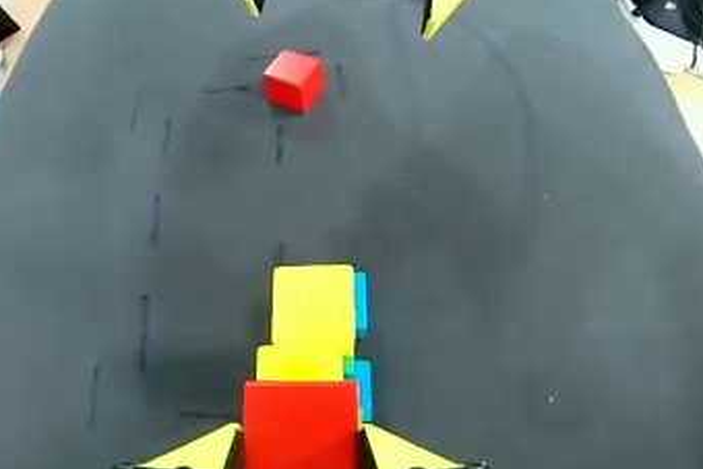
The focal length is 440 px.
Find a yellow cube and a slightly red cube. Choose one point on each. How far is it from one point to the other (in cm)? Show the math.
Yellow cube: at (313, 317), depth ≈ 15.7 cm
Slightly red cube: at (294, 75), depth ≈ 27.5 cm
Gap across the image ≈ 14.8 cm
Depth gap = 27.5 - 15.7 = 11.8 cm
Straight-line distance = sqrt(gap across the image^2 + depth gap^2) = sqrt(14.8^2 + 11.8^2) = 18.9 cm
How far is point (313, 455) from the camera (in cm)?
10.9
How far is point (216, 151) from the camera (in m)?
0.29
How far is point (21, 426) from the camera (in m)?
0.24
